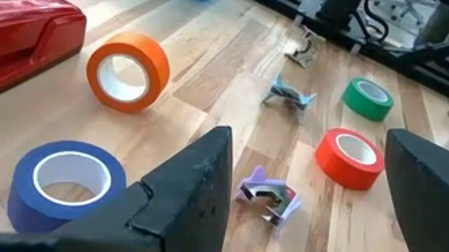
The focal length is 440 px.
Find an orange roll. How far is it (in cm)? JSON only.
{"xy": [128, 97], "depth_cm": 36.2}
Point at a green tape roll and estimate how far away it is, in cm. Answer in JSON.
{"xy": [368, 100], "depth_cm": 54.3}
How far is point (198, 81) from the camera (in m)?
0.456
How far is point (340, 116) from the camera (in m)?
0.526
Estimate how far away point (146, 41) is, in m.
0.351
